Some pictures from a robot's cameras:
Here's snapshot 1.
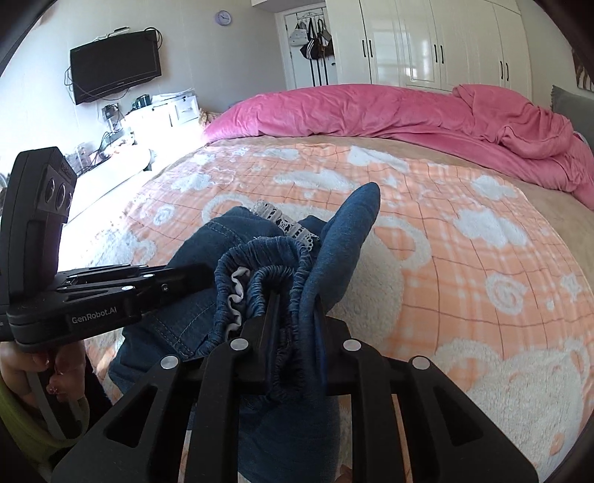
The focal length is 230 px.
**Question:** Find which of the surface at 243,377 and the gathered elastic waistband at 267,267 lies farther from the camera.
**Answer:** The gathered elastic waistband at 267,267

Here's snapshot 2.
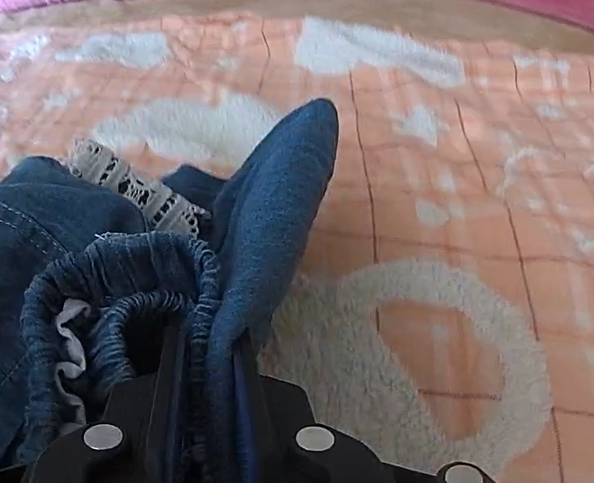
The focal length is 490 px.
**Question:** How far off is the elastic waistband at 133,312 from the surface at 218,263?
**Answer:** 26 mm

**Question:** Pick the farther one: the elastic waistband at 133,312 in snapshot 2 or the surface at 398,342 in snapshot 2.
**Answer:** The surface at 398,342 in snapshot 2

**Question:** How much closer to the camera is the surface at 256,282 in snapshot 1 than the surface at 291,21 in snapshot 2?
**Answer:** 283 mm

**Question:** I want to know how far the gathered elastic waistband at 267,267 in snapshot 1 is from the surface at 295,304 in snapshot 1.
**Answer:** 31 mm

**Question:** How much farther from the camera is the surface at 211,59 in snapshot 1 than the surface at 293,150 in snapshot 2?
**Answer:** 1465 mm

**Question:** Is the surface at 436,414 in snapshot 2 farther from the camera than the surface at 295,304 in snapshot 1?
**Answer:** Yes

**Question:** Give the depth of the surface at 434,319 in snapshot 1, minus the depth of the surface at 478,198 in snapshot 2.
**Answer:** -82 mm

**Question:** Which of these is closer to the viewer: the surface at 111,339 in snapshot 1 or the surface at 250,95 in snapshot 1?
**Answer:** The surface at 111,339 in snapshot 1

